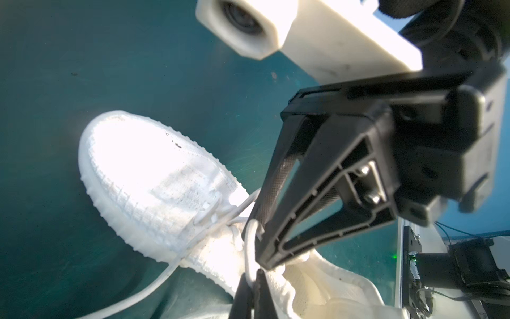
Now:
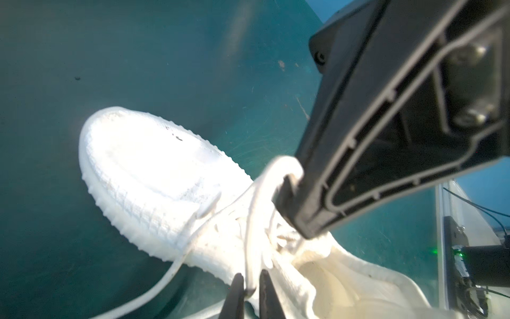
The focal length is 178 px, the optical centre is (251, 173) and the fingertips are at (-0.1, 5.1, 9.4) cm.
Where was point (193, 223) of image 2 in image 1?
[191, 228]
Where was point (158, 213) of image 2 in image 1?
[159, 217]
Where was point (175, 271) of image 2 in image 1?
[171, 272]
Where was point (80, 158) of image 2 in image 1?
[80, 160]
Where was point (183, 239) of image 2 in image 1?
[180, 243]
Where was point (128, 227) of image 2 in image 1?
[126, 229]
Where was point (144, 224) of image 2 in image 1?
[143, 227]
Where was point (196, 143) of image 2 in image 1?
[194, 151]
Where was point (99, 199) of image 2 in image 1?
[97, 200]
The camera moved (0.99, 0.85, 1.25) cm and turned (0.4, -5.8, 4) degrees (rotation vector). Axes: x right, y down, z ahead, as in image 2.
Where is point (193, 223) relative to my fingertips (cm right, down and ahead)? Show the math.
Match in image 1: (191, 228)
Lens distortion: small
Corrected for the turn = (191, 228) rotated by (-0.4, 5.8, -4) degrees = (214, 231)
Shift in x = 214 - 193 = 21 px
Pixels from centre = 214 - 251 = -37 px
Depth = (focal length * move right - pixels from centre * move ahead) / shift = (178 * 0.99 - (-37) * 1.25) / 21 = (176.22 - (-46.25)) / 21 = 222.47 / 21 = 10.6 cm
Right of the camera ≈ -3.5 cm
Down from the camera ≈ 2.7 cm
From the fingertips = (right, down, depth) - fingertips = (-3.5, 2.7, 10.6) - (-0.1, 5.1, 9.4) = (-3.4, -2.4, 1.2) cm
Between the fingers? no
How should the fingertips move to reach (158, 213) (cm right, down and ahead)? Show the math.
Match in image 1: (159, 217)
Lens distortion: small
Corrected for the turn = (159, 217) rotated by (-0.4, 5.8, -4) degrees = (184, 222)
Shift in x = 184 - 158 = 26 px
Pixels from centre = 184 - 251 = -67 px
Depth = (focal length * move right - pixels from centre * move ahead) / shift = (178 * 0.99 - (-67) * 1.25) / 26 = (176.22 - (-83.75)) / 26 = 259.97 / 26 = 10.0 cm
Right of the camera = (x - centre x) * depth / focal length = (158 - 251) * 10.0 / 178 = -5.2 cm
Down from the camera = (y - centre y) * depth / focal length = (213 - 173) * 10.0 / 178 = 2.2 cm
From the fingertips = (right, down, depth) - fingertips = (-5.2, 2.2, 10.0) - (-0.1, 5.1, 9.4) = (-5.1, -2.9, 0.6) cm
Between the fingers? no
